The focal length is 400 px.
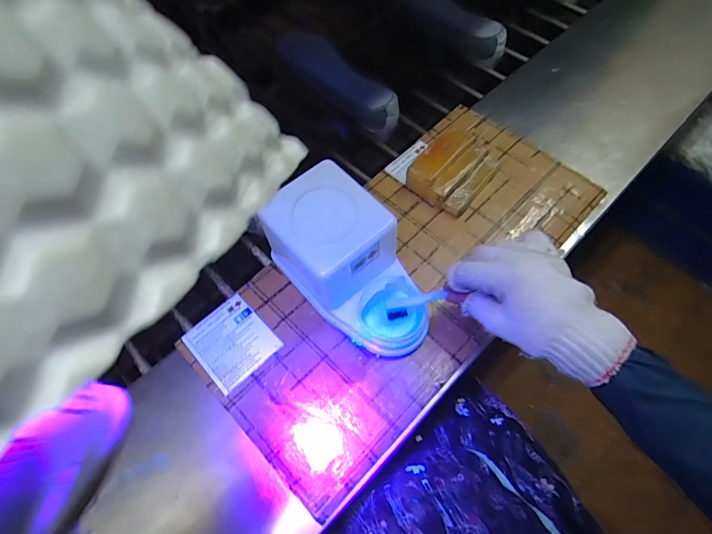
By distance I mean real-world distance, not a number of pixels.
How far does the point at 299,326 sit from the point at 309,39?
19.34 inches

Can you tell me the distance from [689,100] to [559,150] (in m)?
0.199

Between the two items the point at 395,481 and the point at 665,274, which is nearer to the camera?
the point at 395,481

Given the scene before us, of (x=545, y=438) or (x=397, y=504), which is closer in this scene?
(x=397, y=504)

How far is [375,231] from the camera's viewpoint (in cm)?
36.1

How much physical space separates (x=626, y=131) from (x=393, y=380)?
0.469 meters

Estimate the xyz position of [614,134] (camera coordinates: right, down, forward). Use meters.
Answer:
(0.357, -0.183, 0.545)

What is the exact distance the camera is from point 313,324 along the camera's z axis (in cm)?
42.9

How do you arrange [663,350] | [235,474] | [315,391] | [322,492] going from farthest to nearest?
[663,350] > [235,474] > [315,391] > [322,492]

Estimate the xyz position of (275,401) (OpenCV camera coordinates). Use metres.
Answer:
(-0.080, 0.134, 0.393)

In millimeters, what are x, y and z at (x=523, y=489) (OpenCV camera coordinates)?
(174, 231, 410)

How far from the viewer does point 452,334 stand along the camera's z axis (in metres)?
0.420

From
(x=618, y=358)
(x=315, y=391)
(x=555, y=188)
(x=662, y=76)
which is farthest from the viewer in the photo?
(x=662, y=76)

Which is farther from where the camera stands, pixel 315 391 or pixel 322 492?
pixel 315 391

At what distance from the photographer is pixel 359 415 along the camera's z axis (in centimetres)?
38.5

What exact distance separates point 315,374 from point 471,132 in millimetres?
386

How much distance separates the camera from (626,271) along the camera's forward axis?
1.317 meters

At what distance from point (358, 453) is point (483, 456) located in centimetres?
15.0

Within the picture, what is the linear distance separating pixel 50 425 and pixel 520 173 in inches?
20.73

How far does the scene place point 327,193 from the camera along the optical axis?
0.382 m

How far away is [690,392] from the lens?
0.935ft

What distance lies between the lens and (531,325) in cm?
31.3

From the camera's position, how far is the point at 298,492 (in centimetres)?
35.8
